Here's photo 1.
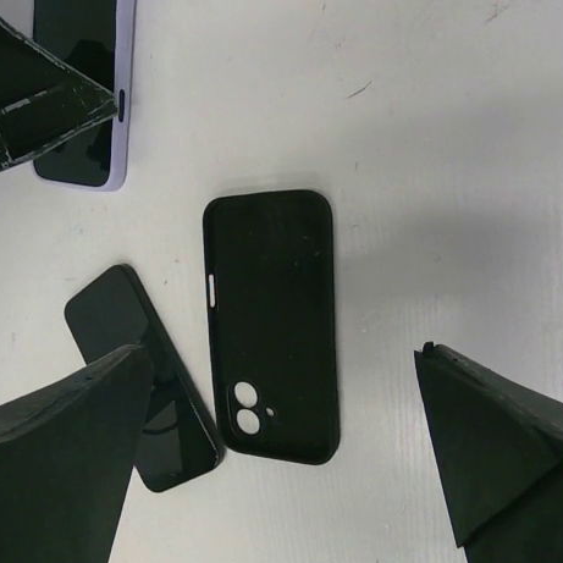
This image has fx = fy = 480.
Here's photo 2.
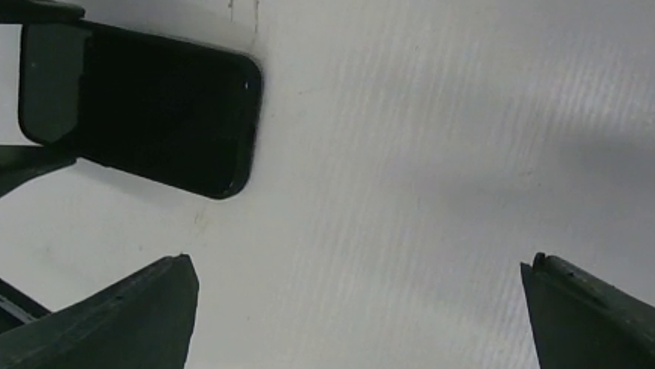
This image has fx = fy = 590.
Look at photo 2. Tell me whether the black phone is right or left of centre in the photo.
left
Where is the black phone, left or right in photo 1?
left
